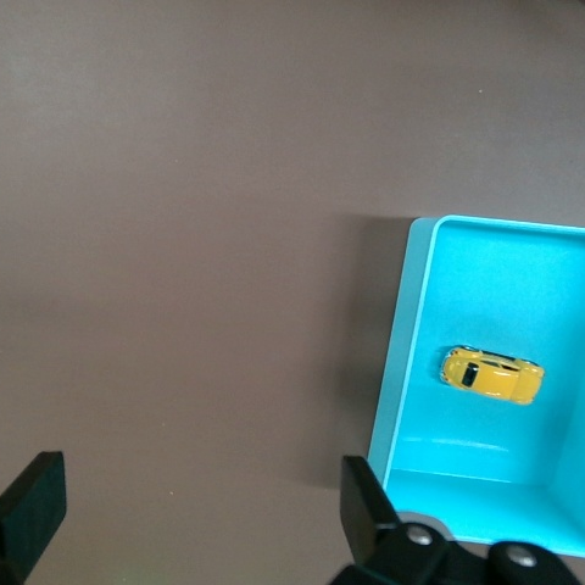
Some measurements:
Q: The yellow beetle car located at x=499, y=377 would fall on which page of a book spread, left or right, if the image is printed as-is?
A: right
Q: If the camera wanted to lean toward the yellow beetle car located at x=499, y=377, which way would it lean, right or left?
A: right
